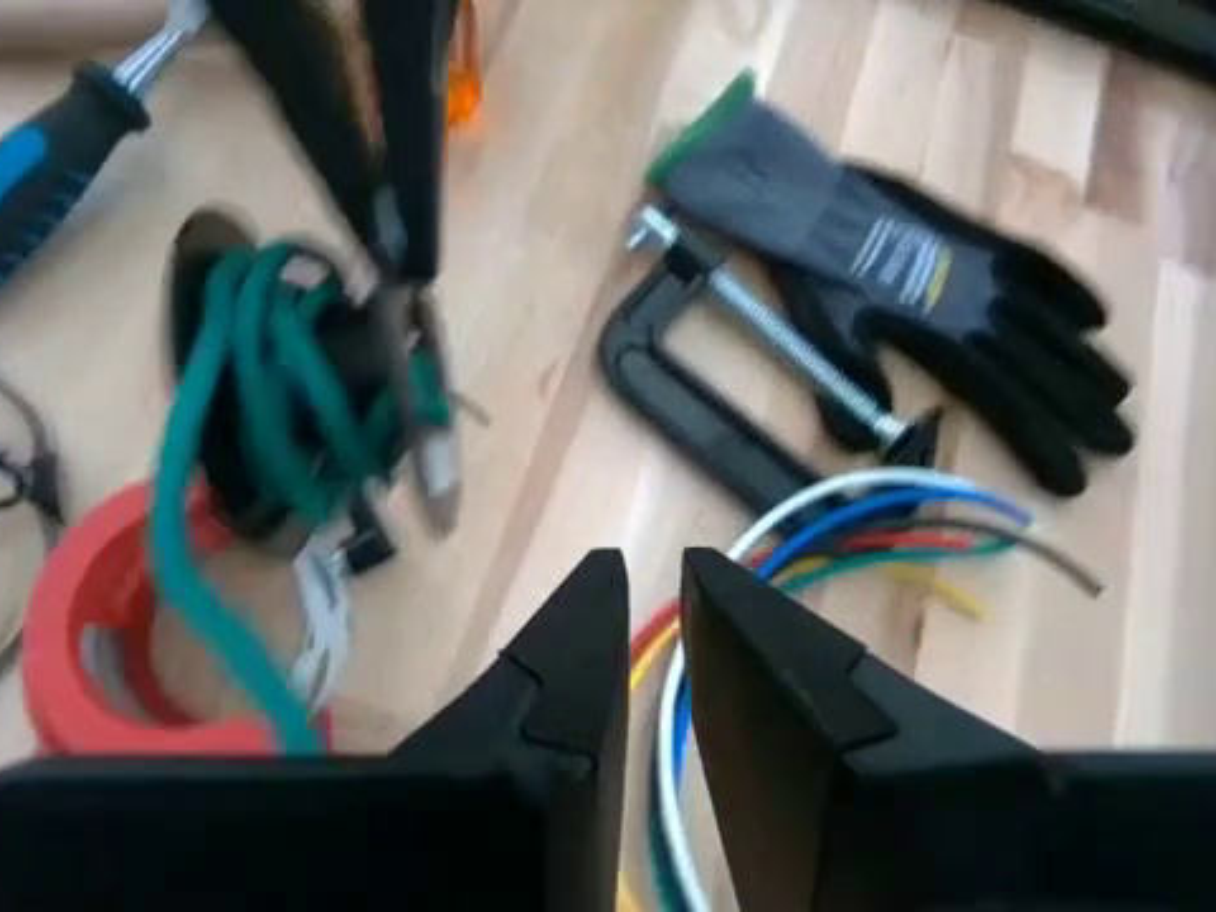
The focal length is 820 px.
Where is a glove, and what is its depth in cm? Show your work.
Pixel: (900, 277)
Edge pixels: (668, 149), (1131, 431)
Span in the image = sqrt((1131 - 668)**2 + (431 - 149)**2) = 542 px
Actual span ~ 24.4 cm
Depth = focal length * actual span / span in the image = 820 * 24.4 / 542 = 36.9 cm
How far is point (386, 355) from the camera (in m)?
0.148
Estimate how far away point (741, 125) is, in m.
0.375
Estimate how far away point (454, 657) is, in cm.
31.0
